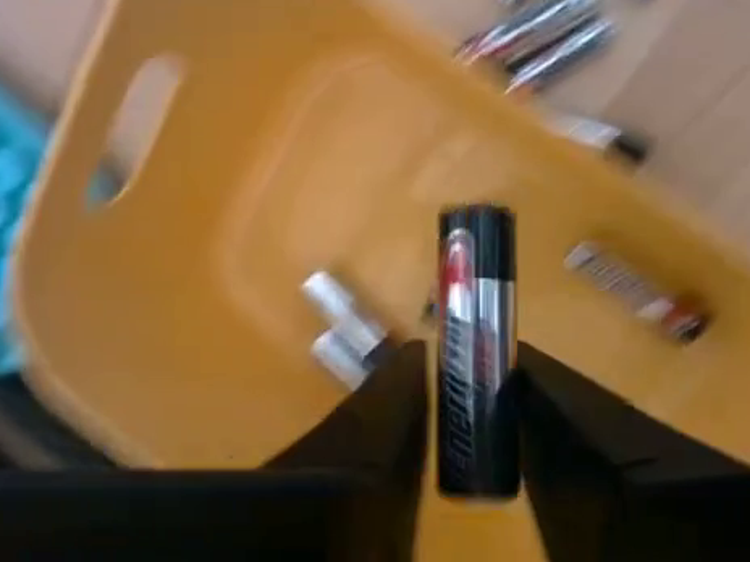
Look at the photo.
**Question:** Turn the picture a quarter turn counterclockwise: would the dark slim battery at pixel (480, 473) be below or above the small battery at pixel (674, 312)?
**Answer:** below

**Question:** Which of the dark slim battery at pixel (480, 473) or the small battery at pixel (674, 312) leaves more empty space between itself and the bottom of the image?
**Answer:** the small battery

**Question:** Tapping the small battery at pixel (674, 312) on its right edge sends it which way, away from the centre or toward the centre of the image?
**Answer:** toward the centre

**Question:** If the two objects were actually the same size, which would look smaller in the image, the dark slim battery at pixel (480, 473) or the small battery at pixel (674, 312)?
**Answer:** the small battery

